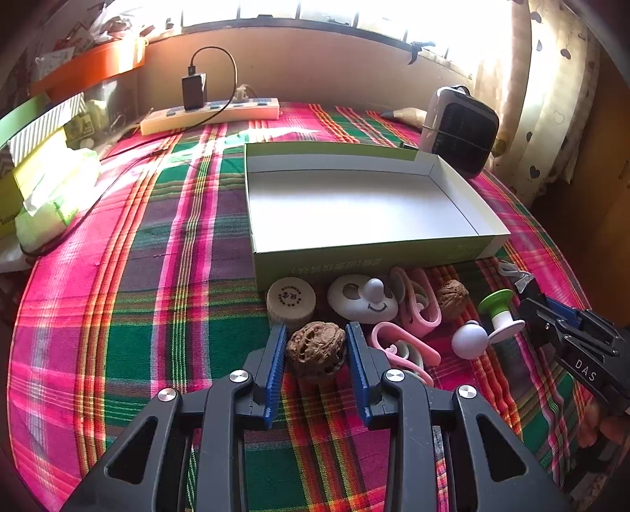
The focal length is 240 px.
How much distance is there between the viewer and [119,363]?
10.5cm

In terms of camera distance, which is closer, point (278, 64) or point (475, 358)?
point (475, 358)

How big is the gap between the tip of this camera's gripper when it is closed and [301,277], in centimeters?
3.4

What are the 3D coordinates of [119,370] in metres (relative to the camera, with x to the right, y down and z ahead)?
(-0.120, 0.063, 0.102)

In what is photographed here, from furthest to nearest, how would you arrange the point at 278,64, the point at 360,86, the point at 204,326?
the point at 360,86 → the point at 278,64 → the point at 204,326

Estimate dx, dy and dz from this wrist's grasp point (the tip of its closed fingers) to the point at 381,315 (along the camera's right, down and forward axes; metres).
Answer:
(0.037, -0.008, 0.000)

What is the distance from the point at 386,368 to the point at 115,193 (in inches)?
11.97

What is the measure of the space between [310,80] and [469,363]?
628 mm

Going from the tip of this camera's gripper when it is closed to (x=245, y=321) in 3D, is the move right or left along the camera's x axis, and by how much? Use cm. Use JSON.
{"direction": "left", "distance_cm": 4.1}

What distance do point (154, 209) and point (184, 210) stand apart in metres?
0.033

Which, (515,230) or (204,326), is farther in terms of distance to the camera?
(515,230)

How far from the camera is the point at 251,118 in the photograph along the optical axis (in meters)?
0.346

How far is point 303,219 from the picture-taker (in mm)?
198

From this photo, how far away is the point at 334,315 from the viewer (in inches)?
5.86

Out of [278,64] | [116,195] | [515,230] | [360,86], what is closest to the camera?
[116,195]

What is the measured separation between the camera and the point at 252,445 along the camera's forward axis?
0.314 feet

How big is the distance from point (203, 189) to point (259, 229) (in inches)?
3.38

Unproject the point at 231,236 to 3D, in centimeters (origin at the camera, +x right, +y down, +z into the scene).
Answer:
(-6.4, -2.4, 17.8)

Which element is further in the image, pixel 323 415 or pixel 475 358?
pixel 475 358

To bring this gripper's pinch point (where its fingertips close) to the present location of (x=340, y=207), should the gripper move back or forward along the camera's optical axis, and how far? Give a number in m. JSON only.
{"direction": "forward", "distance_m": 0.084}

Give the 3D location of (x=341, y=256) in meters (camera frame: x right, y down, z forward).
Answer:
(0.016, -0.007, 0.141)

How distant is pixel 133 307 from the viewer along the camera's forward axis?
0.129 meters

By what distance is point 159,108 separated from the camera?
1.344 ft

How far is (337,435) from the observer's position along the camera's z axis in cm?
10.4

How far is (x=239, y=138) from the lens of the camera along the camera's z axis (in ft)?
0.957

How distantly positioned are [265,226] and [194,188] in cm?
9.7

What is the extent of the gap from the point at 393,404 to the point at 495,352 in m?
0.139
